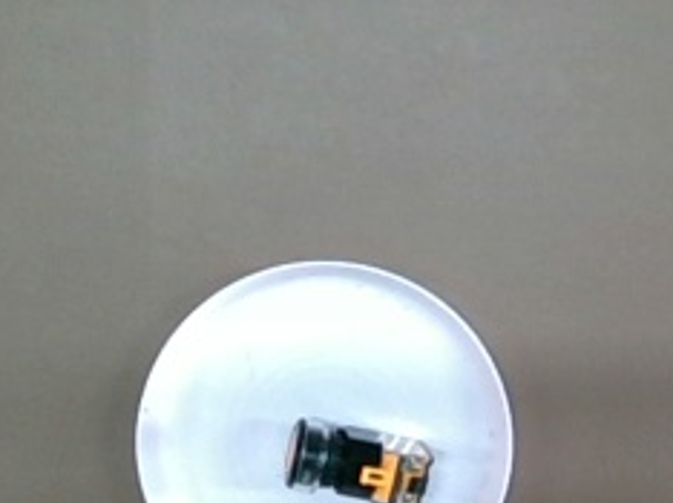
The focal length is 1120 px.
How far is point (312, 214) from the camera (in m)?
0.55
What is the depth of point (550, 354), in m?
0.57
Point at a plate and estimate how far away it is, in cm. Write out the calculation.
Position in the image: (329, 343)
Edges: (136, 444), (513, 444)
Apparent size = 513 - 136 = 377 px
Real size ~ 18.6 cm
Distance from the camera = focal length * real size / apparent size = 1120 * 18.6 / 377 = 55.3 cm
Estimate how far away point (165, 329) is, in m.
0.56
